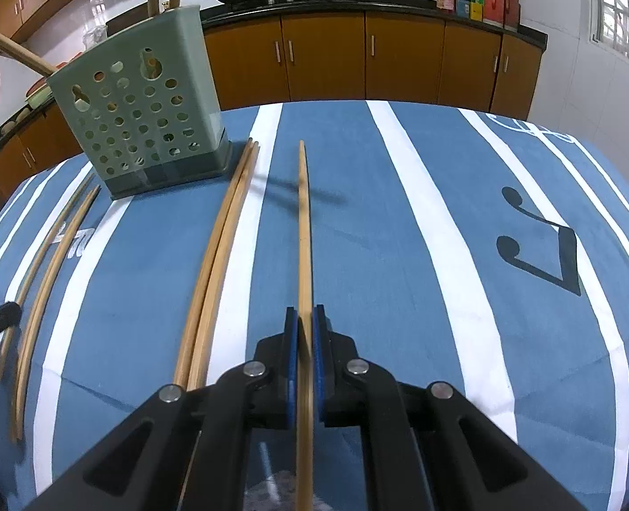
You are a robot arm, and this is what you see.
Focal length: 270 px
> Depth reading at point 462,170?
0.21 meters
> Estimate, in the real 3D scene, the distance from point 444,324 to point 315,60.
1.30 meters
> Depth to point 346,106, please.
0.29 meters
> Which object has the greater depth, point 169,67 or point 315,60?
point 315,60
